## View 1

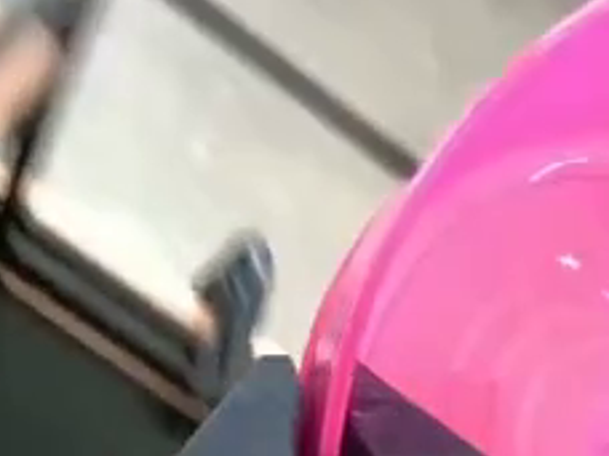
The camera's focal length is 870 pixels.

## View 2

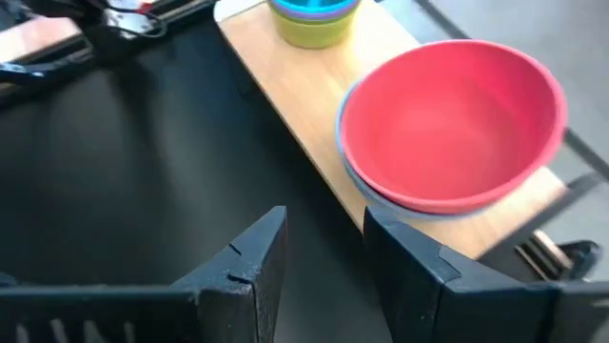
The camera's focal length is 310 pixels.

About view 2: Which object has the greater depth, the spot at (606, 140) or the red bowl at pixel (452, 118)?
spot at (606, 140)
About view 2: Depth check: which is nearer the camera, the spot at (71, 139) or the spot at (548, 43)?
spot at (71, 139)
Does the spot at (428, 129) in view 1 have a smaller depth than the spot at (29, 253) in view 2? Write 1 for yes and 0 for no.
0
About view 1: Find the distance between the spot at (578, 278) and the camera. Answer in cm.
14
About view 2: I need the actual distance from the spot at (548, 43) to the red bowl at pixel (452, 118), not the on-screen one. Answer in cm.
193
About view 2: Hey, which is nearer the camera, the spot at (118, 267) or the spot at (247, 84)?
spot at (118, 267)
